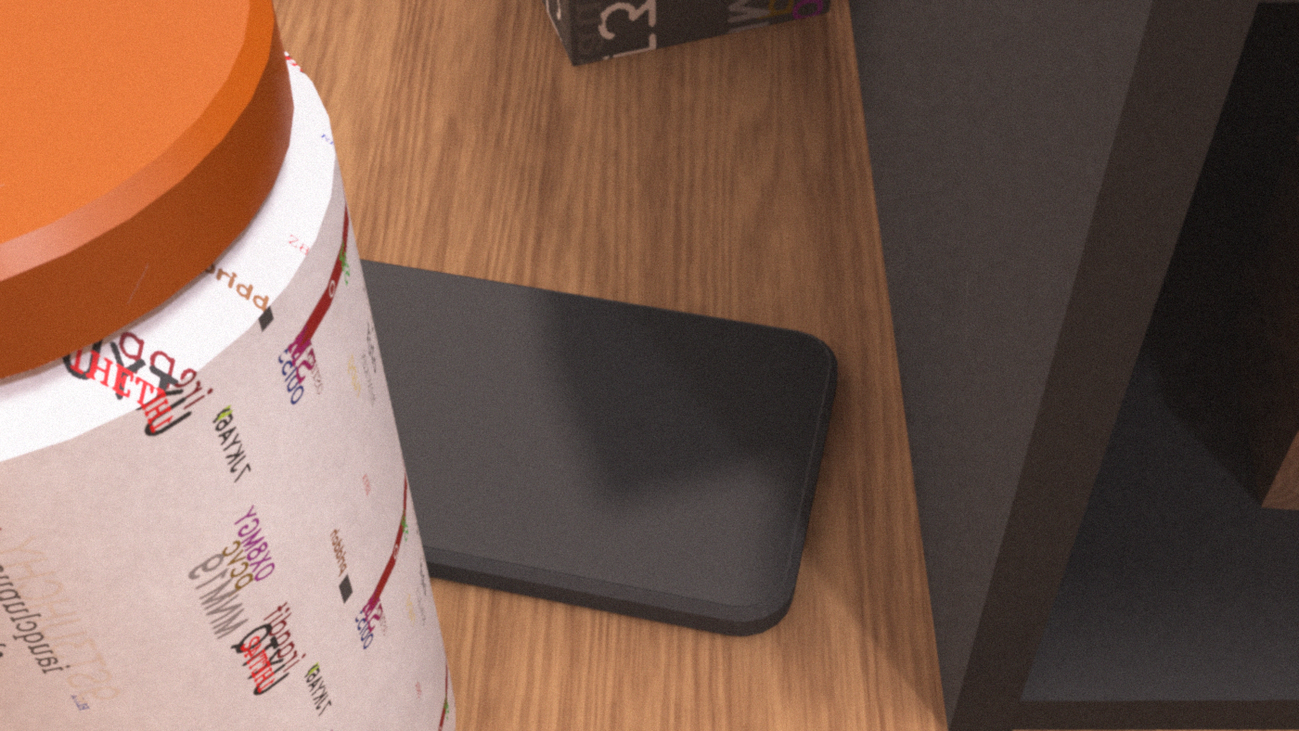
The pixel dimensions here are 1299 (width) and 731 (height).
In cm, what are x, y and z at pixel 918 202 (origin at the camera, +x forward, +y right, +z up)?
(29.0, 5.1, 3.1)

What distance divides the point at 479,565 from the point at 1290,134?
20.8cm

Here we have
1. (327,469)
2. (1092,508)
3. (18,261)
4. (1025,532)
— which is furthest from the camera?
(1092,508)

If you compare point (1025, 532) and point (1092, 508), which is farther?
point (1092, 508)

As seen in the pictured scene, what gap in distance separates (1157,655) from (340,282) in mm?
160

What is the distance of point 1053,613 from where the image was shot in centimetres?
26.5

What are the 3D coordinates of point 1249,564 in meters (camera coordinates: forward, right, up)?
(0.271, 0.106, -0.035)

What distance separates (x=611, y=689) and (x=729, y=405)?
6.2cm

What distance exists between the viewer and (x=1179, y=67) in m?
0.156

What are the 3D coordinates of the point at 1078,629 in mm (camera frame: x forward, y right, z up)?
(263, 73, -45)

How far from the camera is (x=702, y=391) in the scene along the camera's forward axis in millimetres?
302

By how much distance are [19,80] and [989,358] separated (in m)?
0.139

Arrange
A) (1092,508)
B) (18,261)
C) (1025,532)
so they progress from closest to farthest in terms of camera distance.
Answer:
1. (18,261)
2. (1025,532)
3. (1092,508)

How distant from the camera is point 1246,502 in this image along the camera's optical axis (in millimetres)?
280

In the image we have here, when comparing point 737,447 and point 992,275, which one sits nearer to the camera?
point 992,275

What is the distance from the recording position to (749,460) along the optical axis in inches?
11.44

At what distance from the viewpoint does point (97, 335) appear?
14.1 centimetres

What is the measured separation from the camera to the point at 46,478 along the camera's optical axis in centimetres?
14.5

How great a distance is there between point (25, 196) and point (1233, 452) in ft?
0.742

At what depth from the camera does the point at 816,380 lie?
0.995 feet

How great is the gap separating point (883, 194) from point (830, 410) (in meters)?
0.059

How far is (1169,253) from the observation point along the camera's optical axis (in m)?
0.176

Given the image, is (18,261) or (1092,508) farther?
(1092,508)
